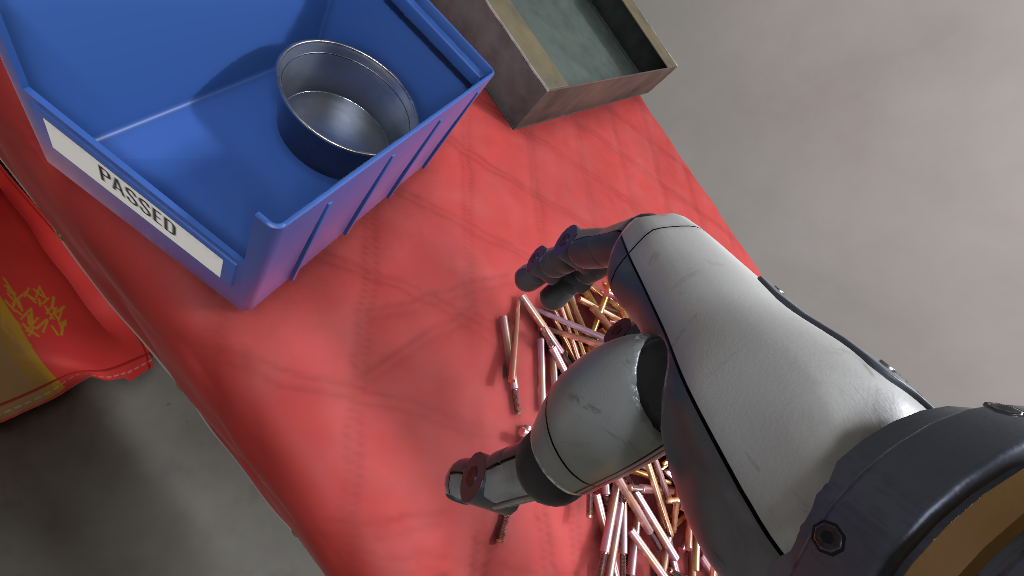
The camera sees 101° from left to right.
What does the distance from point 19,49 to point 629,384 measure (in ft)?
1.01

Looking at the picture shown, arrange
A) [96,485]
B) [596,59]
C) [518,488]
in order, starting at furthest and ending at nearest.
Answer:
[596,59], [96,485], [518,488]

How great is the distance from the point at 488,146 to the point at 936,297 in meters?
1.16

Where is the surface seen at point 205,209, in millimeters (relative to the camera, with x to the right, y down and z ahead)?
(-211, -54, 293)

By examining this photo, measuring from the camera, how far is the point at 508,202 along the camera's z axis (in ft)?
1.59

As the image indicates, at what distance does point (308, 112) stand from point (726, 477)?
41.0 centimetres

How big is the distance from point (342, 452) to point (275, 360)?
77mm

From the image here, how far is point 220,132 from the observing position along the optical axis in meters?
0.32

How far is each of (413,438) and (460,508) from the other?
6.3 cm

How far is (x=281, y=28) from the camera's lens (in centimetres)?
33.9

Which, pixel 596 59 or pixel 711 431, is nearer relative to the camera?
pixel 711 431

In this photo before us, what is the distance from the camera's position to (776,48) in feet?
3.25

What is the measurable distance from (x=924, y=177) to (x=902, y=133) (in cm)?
10.9

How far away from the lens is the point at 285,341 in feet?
0.96

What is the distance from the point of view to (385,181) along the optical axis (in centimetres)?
32.1

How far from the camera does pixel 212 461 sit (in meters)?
0.60

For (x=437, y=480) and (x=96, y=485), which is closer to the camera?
(x=437, y=480)

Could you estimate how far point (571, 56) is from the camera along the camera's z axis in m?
0.71

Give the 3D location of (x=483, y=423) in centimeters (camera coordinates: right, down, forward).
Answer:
(-2.4, 11.4, 35.8)

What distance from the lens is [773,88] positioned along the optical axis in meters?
1.02

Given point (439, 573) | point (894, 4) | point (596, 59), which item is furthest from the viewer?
point (894, 4)

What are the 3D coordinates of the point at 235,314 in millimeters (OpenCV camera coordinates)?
(-184, 18, 284)

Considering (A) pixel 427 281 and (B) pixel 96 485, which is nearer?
(A) pixel 427 281
